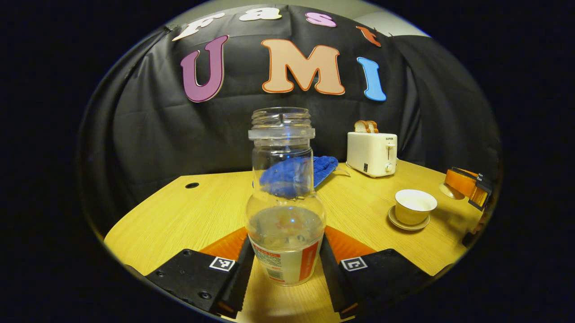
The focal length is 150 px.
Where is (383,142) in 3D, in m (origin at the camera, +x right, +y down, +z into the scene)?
(0.285, -0.077, 0.352)

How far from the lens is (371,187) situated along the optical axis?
1.133ft

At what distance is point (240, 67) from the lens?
39.4 centimetres

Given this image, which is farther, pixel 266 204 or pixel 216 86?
pixel 216 86

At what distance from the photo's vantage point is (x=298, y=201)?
0.09 meters

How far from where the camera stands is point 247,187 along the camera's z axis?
0.41m

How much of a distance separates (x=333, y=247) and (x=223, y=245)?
87 mm

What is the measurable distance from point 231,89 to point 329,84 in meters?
0.37

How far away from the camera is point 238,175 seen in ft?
1.71

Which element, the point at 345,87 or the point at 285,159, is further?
the point at 345,87

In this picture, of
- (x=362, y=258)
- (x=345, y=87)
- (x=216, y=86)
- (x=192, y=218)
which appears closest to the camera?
(x=362, y=258)

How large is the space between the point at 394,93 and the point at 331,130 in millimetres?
457

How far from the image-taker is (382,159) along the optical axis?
370 millimetres

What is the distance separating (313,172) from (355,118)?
346 mm

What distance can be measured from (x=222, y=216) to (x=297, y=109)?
281 mm

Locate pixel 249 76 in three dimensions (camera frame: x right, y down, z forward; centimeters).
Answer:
(-13.5, -36.8, 41.5)

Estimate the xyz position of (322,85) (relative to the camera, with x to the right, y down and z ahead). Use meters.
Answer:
(0.136, -0.352, 0.463)

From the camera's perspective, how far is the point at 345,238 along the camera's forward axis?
0.334 ft

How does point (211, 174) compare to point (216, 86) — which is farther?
point (211, 174)

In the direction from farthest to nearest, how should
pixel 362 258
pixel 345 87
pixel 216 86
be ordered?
pixel 345 87, pixel 216 86, pixel 362 258

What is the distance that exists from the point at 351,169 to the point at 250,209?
50.6 cm

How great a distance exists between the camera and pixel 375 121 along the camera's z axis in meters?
0.54

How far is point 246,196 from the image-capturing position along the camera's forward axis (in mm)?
357
